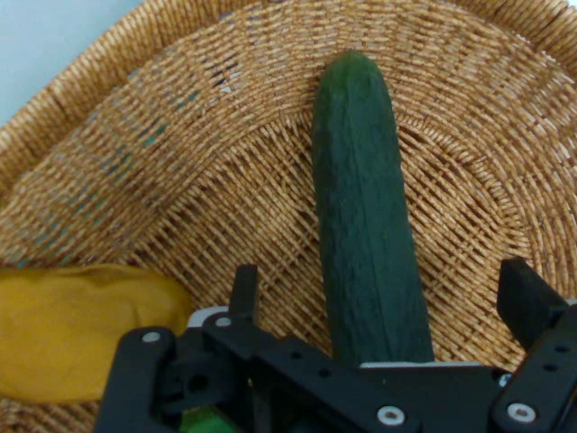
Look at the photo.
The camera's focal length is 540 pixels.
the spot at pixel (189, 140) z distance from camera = 27 centimeters
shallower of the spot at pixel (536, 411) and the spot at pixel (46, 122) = the spot at pixel (536, 411)
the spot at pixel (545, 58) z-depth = 24 centimeters
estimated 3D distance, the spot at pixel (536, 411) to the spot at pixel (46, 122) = 19 centimeters
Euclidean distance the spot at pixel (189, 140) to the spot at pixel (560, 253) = 18 centimeters
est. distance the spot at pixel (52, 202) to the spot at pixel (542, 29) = 22 centimeters
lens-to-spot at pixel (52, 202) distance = 24 centimeters
